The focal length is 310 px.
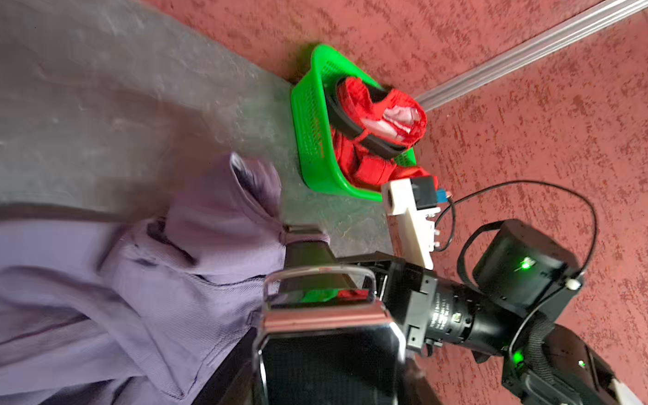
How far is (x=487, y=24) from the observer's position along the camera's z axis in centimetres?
57.8

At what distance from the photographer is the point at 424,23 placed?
549 millimetres

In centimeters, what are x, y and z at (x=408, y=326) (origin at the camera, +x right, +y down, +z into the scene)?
(7.3, 9.9, 26.4)

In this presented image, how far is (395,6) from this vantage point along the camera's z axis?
1.647 feet

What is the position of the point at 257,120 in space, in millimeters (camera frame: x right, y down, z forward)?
(-109, -125, 510)

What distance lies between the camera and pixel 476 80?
722mm

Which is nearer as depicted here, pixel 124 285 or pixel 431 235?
pixel 124 285

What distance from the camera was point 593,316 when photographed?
58.0cm

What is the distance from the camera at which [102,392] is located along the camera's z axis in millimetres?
255

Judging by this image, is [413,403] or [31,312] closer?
[413,403]

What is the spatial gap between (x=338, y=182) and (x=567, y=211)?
1.595 feet

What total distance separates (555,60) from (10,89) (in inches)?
34.23

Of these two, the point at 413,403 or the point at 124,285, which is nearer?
the point at 413,403

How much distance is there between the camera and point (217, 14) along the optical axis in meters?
0.466

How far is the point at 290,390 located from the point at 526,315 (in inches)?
11.58

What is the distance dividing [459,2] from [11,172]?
2.044 feet

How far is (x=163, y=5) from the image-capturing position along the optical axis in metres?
0.431

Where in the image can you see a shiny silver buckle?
[324, 325]
